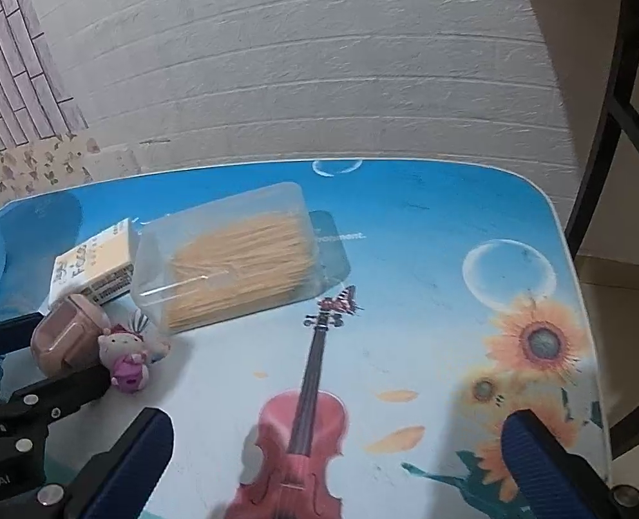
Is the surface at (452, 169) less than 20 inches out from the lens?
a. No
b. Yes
b
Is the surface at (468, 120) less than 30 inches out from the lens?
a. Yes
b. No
a
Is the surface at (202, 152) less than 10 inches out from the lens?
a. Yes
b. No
b
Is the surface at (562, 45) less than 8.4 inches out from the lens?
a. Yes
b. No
b
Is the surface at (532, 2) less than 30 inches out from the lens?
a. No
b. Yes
b
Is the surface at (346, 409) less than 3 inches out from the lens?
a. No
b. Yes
a
